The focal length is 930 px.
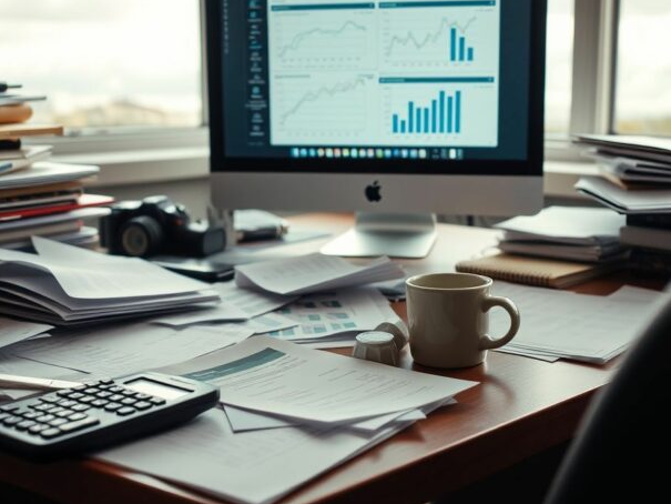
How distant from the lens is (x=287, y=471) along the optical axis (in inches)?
26.8

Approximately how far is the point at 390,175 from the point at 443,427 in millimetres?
840

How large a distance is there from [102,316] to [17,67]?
123 centimetres

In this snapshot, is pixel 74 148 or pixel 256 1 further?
pixel 74 148

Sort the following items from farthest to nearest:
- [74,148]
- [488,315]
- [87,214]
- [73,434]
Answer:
1. [74,148]
2. [87,214]
3. [488,315]
4. [73,434]

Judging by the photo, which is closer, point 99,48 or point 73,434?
point 73,434

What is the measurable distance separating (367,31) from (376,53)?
40 mm

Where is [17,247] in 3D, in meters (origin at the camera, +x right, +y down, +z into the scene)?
(-0.46, -0.01, 1.35)

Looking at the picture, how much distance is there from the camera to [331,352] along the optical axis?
3.33 feet

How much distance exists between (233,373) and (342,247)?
720 millimetres

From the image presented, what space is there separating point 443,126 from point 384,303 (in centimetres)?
45

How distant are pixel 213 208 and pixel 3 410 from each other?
89 cm

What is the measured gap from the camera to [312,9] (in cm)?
159

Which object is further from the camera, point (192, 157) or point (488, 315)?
point (192, 157)

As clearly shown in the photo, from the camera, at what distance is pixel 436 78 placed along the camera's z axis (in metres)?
1.55

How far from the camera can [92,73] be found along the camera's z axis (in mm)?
2291

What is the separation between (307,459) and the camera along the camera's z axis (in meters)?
0.70

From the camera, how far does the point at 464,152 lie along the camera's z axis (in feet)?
5.06

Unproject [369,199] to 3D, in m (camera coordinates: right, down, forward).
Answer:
(0.06, -0.09, 1.59)

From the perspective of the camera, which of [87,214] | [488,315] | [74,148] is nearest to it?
[488,315]

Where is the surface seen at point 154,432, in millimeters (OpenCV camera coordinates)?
(-149, 148, 771)

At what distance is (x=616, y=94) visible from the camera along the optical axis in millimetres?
2188

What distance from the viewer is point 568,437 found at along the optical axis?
0.89 m
